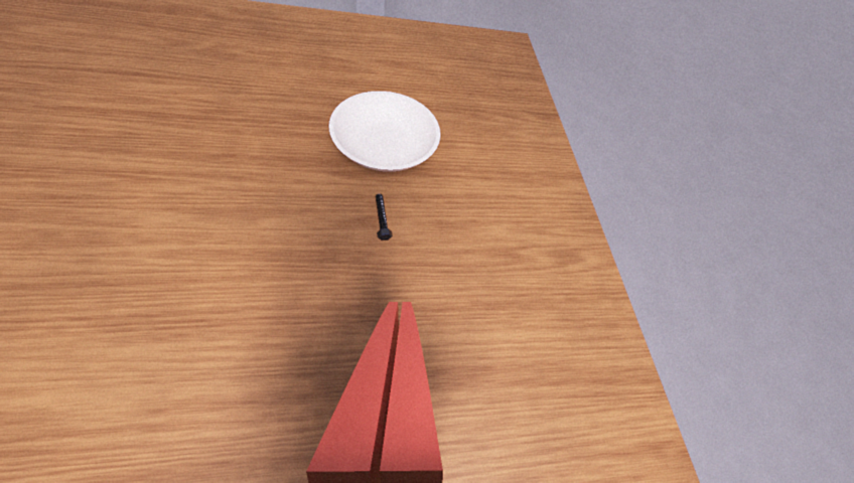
Determine the left-right offset of the bowl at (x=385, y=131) from the fingertips. (Unit: cm) A rough figure will do.

2 cm to the left

Gripper aimed at the bolt, within 1 cm? Return a boolean.

false

From the wrist camera's point of view, how high or low is the bowl relative to the gripper's aim? (Unit: cm) A rough figure will do.

6 cm up

Compared with the jaws, is the spot at (x=258, y=324) on the left or the right?

left

By how much, and which way, is the spot at (x=226, y=321) off to the side of the gripper? (Unit: cm) A rough figure will do.

11 cm to the left

